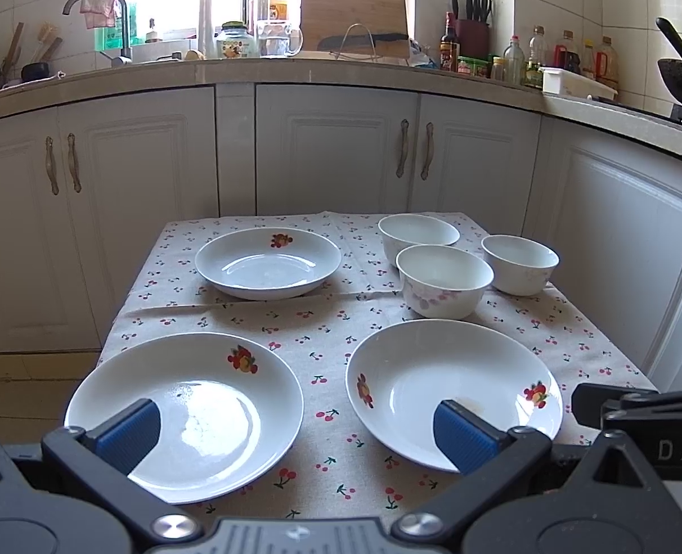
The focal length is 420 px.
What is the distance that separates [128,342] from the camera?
38.8cm

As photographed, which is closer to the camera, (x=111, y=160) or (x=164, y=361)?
(x=164, y=361)

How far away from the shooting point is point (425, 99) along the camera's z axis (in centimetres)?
92.8

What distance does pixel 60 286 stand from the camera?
3.029 ft

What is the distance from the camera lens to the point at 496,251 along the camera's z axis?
56.2cm

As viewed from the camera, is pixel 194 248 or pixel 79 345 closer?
pixel 194 248

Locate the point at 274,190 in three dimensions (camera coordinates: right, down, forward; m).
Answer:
(-0.153, -0.202, 0.958)

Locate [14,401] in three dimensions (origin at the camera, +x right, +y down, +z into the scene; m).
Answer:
(-0.963, 0.359, 0.930)

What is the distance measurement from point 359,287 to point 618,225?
2.244 ft

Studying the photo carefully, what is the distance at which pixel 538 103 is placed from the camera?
0.939 m

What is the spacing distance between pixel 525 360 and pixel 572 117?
0.775 m

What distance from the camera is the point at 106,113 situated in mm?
776

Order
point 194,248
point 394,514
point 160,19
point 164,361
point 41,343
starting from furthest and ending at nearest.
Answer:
point 160,19, point 41,343, point 194,248, point 164,361, point 394,514

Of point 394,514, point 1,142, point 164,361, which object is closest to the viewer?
point 394,514

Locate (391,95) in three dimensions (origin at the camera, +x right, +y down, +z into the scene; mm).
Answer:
(125, -424, 914)

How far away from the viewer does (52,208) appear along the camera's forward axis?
833 millimetres

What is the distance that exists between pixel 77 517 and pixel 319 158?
0.956 m

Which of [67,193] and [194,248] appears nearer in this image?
[194,248]

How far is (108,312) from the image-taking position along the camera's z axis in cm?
99.2

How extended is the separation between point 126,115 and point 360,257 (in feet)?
2.058

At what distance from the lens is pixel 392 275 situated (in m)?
0.554

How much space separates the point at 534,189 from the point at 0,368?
169.7 cm

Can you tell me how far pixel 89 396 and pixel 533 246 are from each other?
1.836 feet
